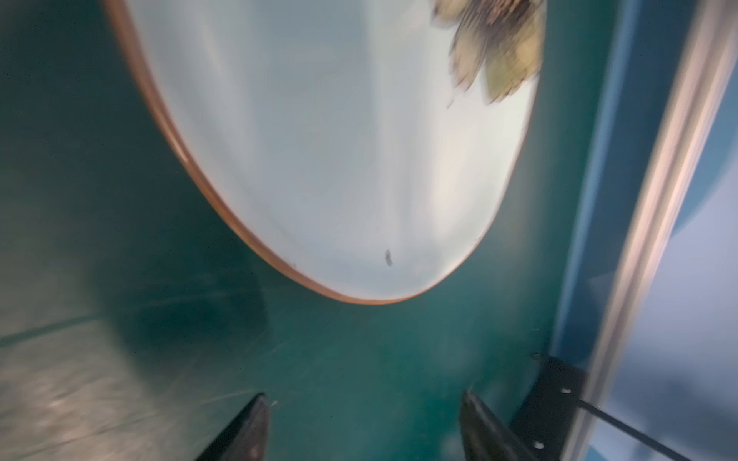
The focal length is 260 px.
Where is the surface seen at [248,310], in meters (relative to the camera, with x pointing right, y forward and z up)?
(-0.047, 0.105, -0.021)

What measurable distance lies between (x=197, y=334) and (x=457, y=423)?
0.962ft

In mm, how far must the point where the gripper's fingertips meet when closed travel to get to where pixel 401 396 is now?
117

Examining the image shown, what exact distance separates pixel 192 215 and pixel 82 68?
0.040 meters

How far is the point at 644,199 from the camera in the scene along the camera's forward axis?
30.4 centimetres

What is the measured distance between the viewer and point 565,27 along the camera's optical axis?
0.699 feet

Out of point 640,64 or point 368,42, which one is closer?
point 368,42

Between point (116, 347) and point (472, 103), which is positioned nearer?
point (116, 347)

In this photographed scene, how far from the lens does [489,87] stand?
143 millimetres

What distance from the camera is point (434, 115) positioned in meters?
0.133

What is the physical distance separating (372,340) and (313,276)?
0.081m

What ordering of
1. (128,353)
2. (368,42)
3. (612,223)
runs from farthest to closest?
(612,223), (368,42), (128,353)

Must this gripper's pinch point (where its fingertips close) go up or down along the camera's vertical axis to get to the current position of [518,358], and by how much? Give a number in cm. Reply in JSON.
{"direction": "down", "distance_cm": 8.9}

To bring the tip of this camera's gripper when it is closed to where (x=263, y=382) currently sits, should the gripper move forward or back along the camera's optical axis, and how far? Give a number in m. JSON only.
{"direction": "forward", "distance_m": 0.023}

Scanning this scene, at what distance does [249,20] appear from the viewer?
0.255ft

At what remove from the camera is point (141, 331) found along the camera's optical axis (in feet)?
0.275

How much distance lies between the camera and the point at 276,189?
92 mm

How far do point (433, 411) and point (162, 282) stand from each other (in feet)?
0.780

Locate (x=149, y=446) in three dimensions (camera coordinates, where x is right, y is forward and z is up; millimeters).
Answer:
(-78, 94, -65)

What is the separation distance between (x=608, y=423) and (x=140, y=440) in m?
0.484

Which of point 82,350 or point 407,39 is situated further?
point 407,39

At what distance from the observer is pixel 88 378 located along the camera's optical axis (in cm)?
7.8

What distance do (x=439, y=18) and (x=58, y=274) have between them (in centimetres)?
16.6

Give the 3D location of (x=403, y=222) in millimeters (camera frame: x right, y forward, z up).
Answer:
(21, 136, 16)

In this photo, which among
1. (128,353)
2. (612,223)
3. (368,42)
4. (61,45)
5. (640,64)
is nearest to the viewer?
(61,45)

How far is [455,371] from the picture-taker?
0.245 meters

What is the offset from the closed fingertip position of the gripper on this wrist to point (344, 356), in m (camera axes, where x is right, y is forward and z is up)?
(-0.010, 0.053, -0.003)
